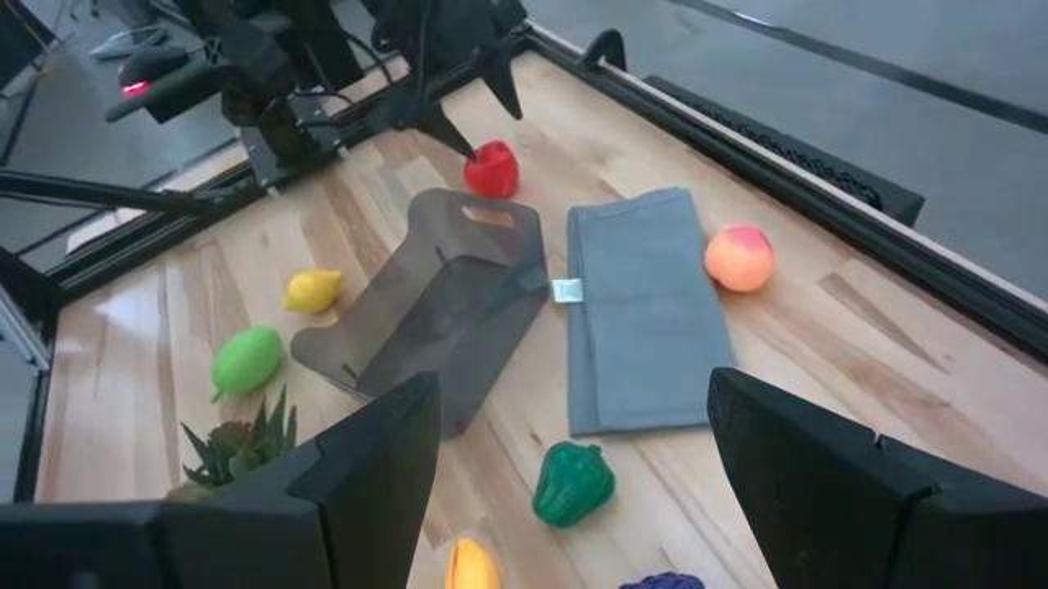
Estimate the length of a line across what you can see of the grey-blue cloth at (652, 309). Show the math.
Actual size ~ 12.0 cm
Opposite edges: (569, 316), (717, 304)
Size in pixels = sqrt((717 - 569)**2 + (316 - 304)**2) = 148 px
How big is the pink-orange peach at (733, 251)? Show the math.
Actual size ~ 5.3 cm
Opposite edges: (716, 234), (765, 282)
Size in pixels = sqrt((765 - 716)**2 + (282 - 234)**2) = 69 px
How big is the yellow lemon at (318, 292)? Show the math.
Actual size ~ 4.8 cm
Opposite edges: (287, 292), (338, 292)
Size in pixels = 338 - 287 = 51 px
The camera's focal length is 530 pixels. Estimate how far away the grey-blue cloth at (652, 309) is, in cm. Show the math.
Distance = focal length * actual size / size in pixels = 530 * 12.0 / 148 = 43.0 cm
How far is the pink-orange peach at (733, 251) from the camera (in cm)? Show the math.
Distance = focal length * actual size / size in pixels = 530 * 5.3 / 69 = 40.7 cm
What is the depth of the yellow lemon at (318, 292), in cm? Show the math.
Distance = focal length * actual size / size in pixels = 530 * 4.8 / 51 = 49.9 cm
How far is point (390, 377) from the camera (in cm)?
47.0
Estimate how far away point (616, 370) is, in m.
0.404
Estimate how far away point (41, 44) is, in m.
4.070
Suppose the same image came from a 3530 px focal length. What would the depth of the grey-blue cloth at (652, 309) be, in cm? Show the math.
Distance = focal length * actual size / size in pixels = 3530 * 12.0 / 148 = 286.2 cm
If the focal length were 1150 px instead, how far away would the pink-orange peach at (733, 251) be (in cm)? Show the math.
Distance = focal length * actual size / size in pixels = 1150 * 5.3 / 69 = 88.3 cm
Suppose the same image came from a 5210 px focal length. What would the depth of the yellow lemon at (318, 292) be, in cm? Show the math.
Distance = focal length * actual size / size in pixels = 5210 * 4.8 / 51 = 490.4 cm
